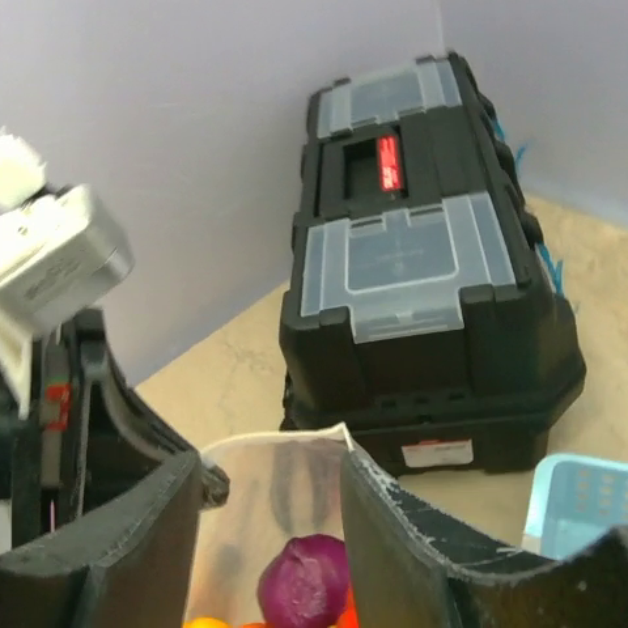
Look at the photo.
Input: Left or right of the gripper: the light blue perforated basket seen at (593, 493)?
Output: Right
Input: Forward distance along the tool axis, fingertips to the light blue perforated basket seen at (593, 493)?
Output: About 0.128m
